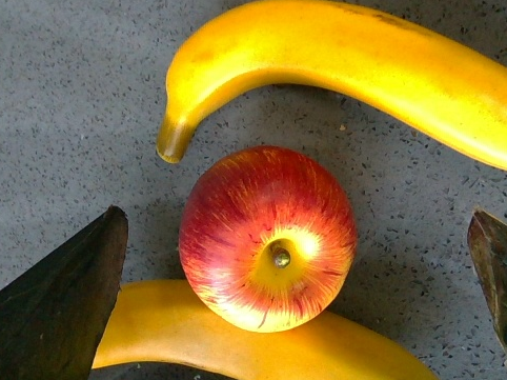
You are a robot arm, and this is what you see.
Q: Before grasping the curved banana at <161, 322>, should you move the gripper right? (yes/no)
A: No.
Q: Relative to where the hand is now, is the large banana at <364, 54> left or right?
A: Right.
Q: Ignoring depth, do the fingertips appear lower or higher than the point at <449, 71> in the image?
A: Lower.
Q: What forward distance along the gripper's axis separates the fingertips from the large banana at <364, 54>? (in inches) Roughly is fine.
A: ~3 in.
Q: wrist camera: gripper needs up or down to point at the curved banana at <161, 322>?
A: Down.
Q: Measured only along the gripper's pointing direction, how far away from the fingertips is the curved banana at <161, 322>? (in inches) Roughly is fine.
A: ~2 in.
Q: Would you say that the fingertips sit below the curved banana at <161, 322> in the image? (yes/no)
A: No.
